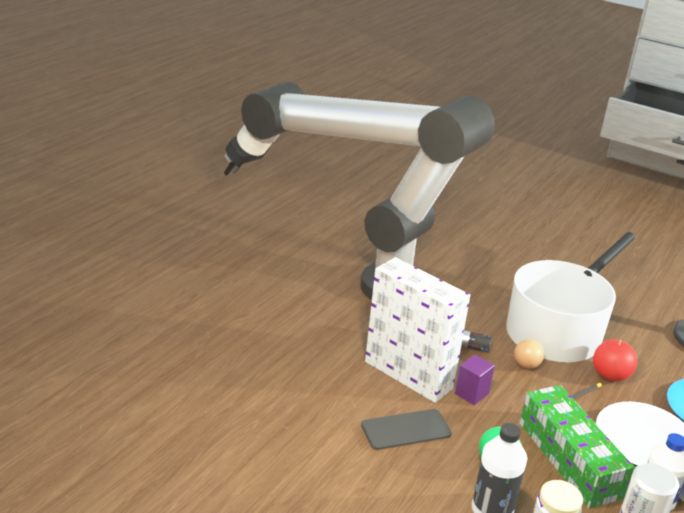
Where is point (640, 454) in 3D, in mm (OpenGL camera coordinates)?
(518, -343, -1546)

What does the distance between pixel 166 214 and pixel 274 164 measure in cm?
39.5

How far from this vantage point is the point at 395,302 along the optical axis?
160.3 cm

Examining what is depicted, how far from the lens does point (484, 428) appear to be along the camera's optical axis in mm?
1578

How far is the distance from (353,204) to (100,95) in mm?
986

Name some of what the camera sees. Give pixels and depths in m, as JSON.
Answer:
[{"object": "phone", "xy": [405, 429], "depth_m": 1.549}, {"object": "box", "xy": [416, 328], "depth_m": 1.591}]

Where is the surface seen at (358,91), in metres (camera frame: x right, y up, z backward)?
(0.053, 0.546, -2.951)

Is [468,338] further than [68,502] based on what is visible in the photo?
Yes

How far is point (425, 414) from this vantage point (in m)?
1.586

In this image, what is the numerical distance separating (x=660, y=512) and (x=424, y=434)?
1.318ft

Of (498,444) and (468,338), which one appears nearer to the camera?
(498,444)

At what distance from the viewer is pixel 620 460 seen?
4.692ft

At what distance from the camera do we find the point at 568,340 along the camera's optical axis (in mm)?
1734

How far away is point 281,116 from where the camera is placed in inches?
74.89

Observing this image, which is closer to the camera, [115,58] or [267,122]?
[267,122]

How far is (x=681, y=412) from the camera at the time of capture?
1637 mm

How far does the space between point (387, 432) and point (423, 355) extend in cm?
15.8

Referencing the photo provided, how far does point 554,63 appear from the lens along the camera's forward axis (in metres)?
3.364
